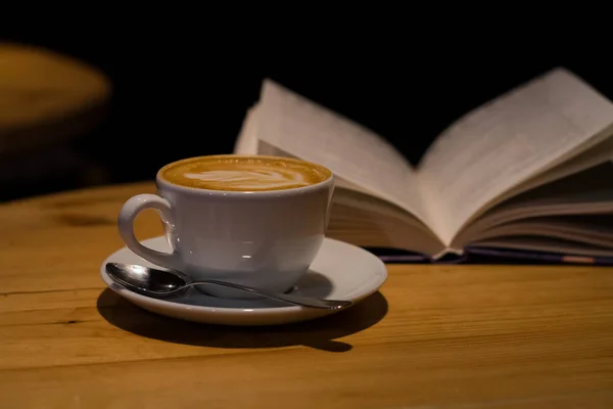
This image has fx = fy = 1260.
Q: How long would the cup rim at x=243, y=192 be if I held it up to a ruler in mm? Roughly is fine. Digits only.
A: 97
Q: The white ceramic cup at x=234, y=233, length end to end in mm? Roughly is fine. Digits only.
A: 108
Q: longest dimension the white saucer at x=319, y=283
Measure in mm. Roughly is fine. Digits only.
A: 153
